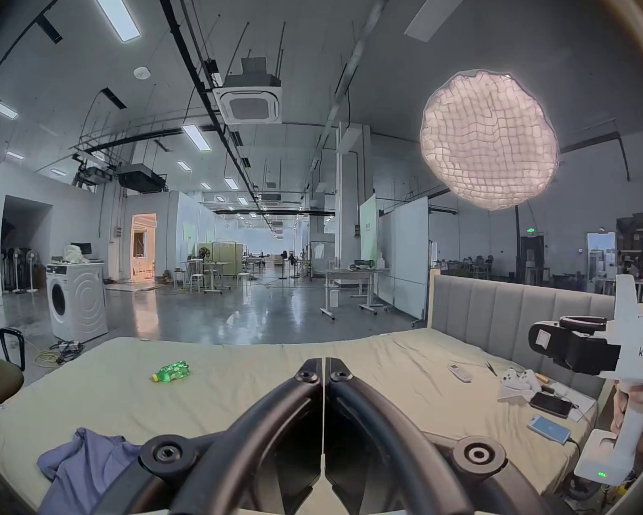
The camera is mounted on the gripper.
Q1. What's the camera depth reading for the spot at (284, 315)? Use a full sentence.
A1. The camera's distance to the spot at (284, 315) comes out to 11.9 feet.

Q2. How far does the spot at (369, 253) lie from the point of view of this shot? Use a full sentence.
A2. The camera sees the spot at (369, 253) at a depth of 14.7 feet.

Q3. nearer the camera? the spot at (140, 365) or the spot at (141, 236)
Use a full sentence.
A3. Of the spot at (140, 365) and the spot at (141, 236), the one in front from the camera's view is the spot at (140, 365).

Q4. Determine the distance from the spot at (163, 201) to the spot at (284, 315). Use a full sentence.
A4. The distance separating the spot at (163, 201) and the spot at (284, 315) is roughly 19.3 feet.

